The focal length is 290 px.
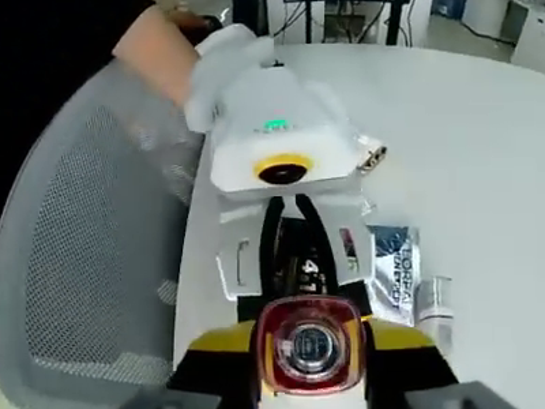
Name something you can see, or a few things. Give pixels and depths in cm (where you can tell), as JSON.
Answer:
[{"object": "flat printed sachet", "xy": [397, 265], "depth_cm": 26.7}, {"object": "white table", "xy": [536, 224], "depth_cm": 26.6}, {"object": "grey mesh chair", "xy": [86, 265]}]

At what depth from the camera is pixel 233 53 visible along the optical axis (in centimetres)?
12.9

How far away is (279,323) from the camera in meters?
0.102

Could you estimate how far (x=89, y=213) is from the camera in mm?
253

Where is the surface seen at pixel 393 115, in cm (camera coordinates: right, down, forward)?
(18.7, -14.2, 40.9)

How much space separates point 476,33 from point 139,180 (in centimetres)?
372.4

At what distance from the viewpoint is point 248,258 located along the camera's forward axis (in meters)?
0.169

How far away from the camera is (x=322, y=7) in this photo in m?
1.561

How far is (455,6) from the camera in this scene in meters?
2.385

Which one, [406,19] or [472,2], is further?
[472,2]

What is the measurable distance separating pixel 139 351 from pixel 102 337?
1.65 inches

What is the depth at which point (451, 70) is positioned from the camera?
499 mm

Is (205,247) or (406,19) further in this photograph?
(406,19)

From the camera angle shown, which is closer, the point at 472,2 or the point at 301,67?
the point at 301,67

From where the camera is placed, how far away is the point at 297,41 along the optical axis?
1670 millimetres

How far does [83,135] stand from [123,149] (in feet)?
0.208

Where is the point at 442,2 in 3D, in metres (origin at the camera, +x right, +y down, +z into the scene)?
(2.023, -2.570, 2.461)

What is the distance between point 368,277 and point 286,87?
112 mm
